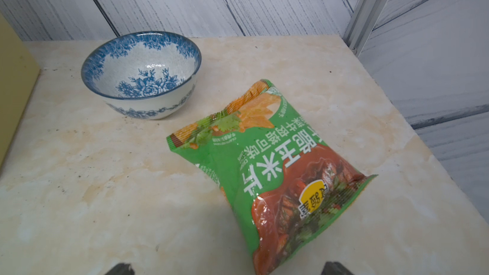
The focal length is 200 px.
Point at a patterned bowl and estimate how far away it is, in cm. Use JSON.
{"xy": [141, 70], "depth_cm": 24.9}
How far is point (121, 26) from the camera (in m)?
0.344
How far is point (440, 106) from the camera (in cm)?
26.4
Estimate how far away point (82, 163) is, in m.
0.198
